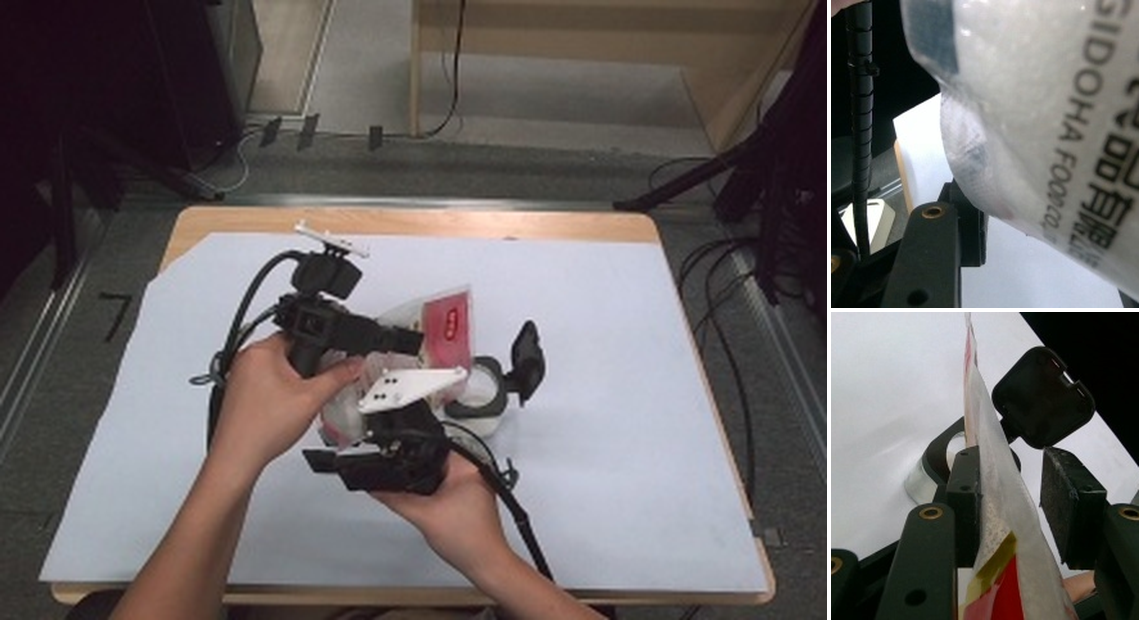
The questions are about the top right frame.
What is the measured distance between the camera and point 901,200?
1258 millimetres

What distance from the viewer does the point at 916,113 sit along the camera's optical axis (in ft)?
1.298

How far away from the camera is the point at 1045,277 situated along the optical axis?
19.8 cm

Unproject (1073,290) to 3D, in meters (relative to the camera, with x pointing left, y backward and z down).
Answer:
(-0.060, -0.185, 0.093)

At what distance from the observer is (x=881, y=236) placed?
45.11 inches

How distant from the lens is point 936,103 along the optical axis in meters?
0.392

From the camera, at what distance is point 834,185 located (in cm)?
25.7

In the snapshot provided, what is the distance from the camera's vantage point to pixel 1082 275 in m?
0.188

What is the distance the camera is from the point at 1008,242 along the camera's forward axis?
8.90 inches

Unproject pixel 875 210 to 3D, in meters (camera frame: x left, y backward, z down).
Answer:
(0.456, -1.198, 0.234)

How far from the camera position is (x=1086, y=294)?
18.0cm

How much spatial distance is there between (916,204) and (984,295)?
0.406 feet

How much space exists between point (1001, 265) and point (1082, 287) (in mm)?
63

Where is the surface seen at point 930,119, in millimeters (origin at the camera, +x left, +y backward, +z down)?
(71, -374, -45)
